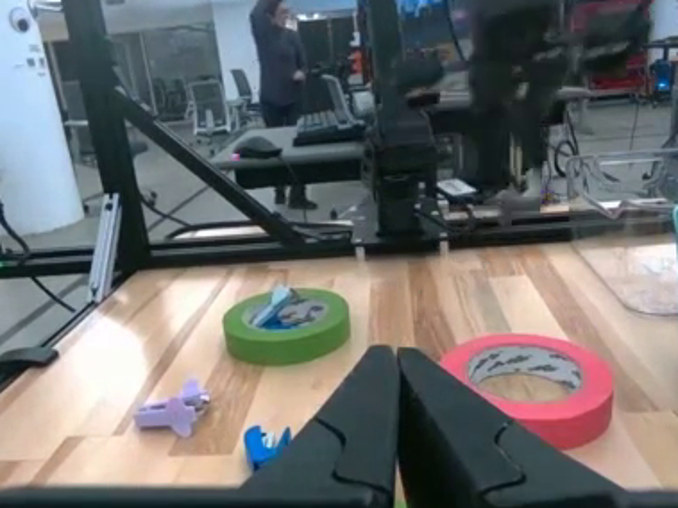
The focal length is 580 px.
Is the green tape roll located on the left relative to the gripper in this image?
yes
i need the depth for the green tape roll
50.6 centimetres
